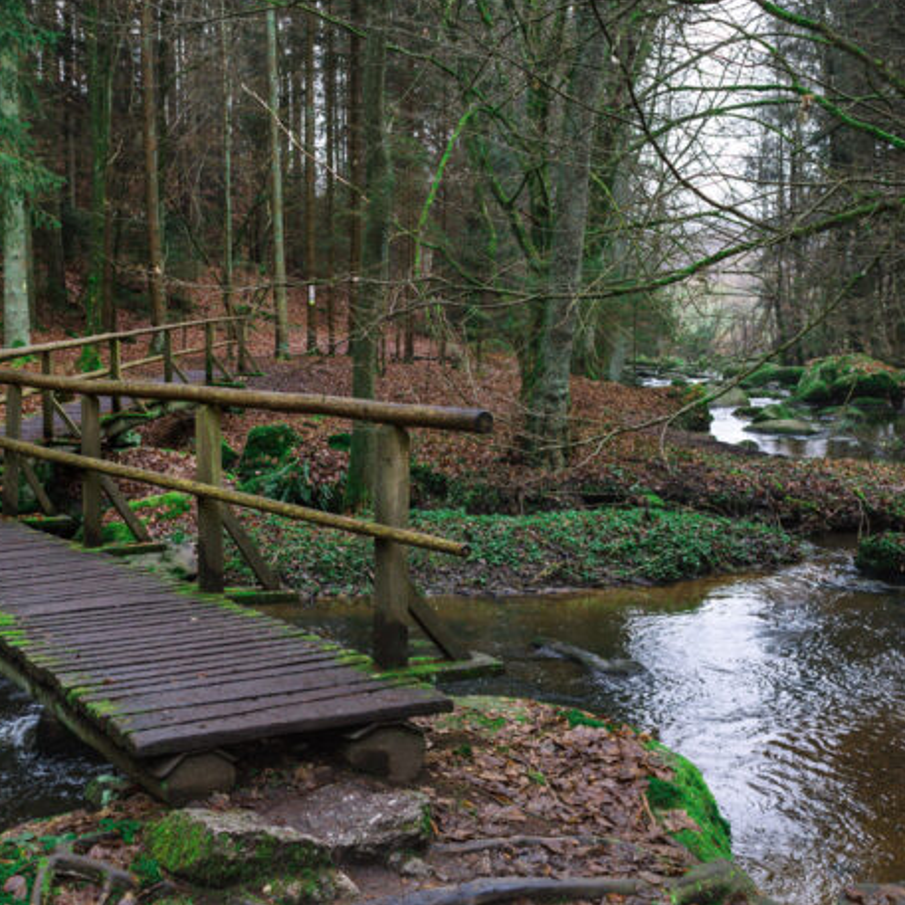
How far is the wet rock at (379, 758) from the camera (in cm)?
424.2
